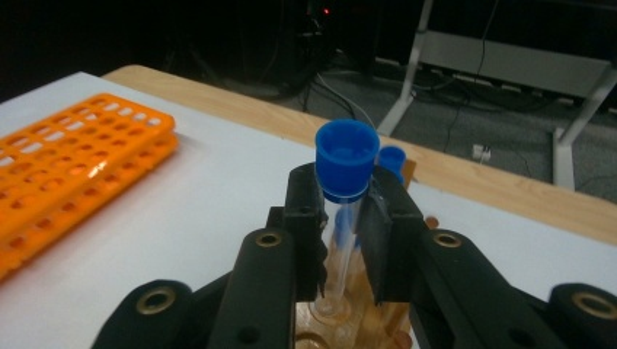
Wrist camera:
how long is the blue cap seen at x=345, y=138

1.9 centimetres

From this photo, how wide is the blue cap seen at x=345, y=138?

1.2 centimetres

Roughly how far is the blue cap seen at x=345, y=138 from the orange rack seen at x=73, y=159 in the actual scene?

32.1 centimetres

